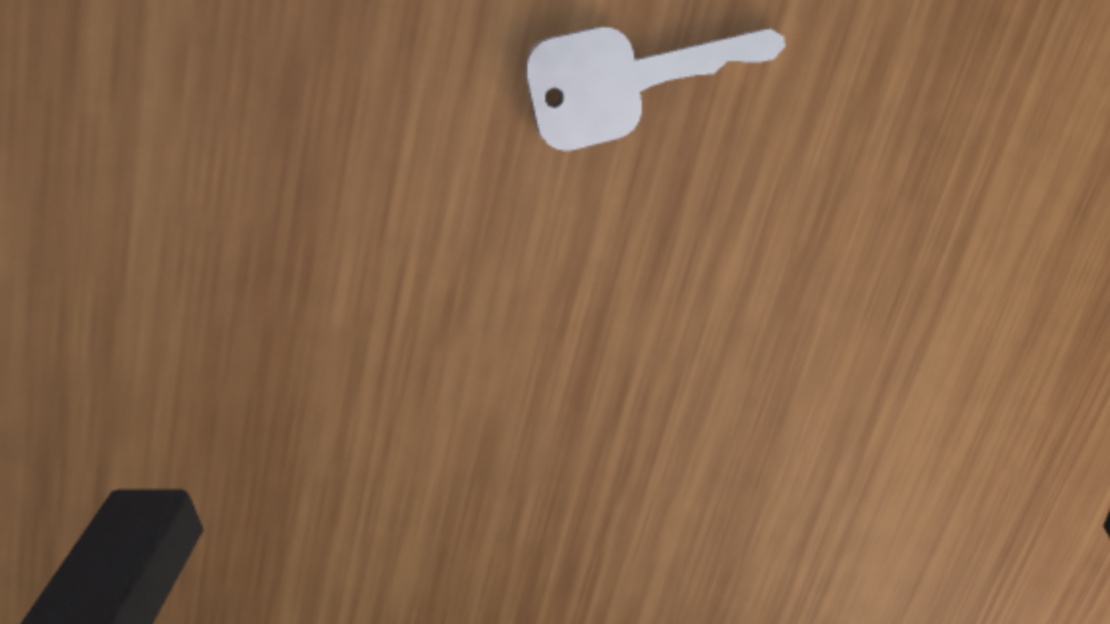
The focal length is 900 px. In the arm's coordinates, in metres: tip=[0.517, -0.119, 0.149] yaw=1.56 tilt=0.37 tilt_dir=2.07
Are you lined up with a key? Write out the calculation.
Key: at (616, 79)
Spot straight below the gripper: (490, 239)
Gap right in the picture ≈ 0.028 m
Gap up in the picture ≈ 0.032 m
Picture right, in the arm's axes = (cos(yaw), sin(yaw)) = (cos(1.56), sin(1.56)) = (0.011, 1.000)
Picture up, in the arm's axes = (-sin(yaw), cos(yaw)) = (-1.000, 0.011)
Move = gap right × picture right + gap up × picture up = 0.028 × (0.011, 1.000) + 0.032 × (-1.000, 0.011) = (-0.032, 0.028) m
Goal = tip + move = (0.517, -0.119) + (-0.032, 0.028) = (0.485, -0.091) m
Length of the move = √((-0.032)² + 0.028²) = 0.043 m
Lined up (within 0.02 m)? 0.043 ≥ 0.02, so no
